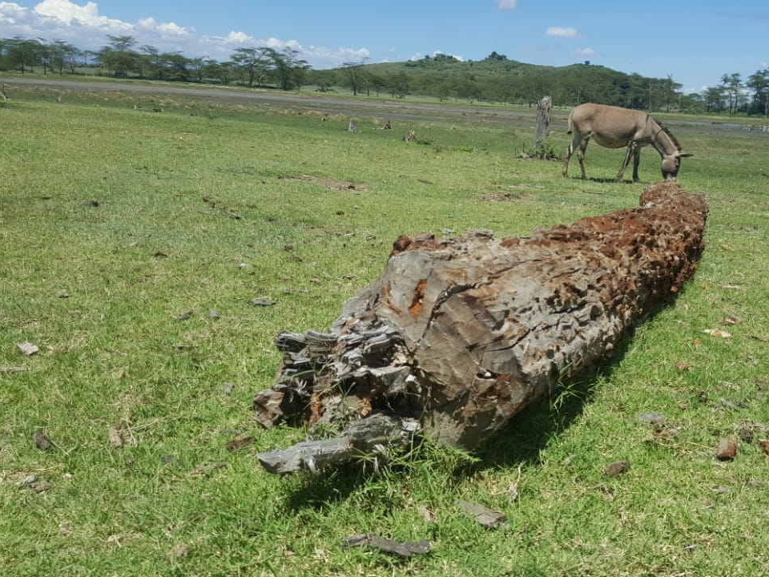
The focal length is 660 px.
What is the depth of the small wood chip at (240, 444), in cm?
431.6
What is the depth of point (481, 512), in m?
3.71
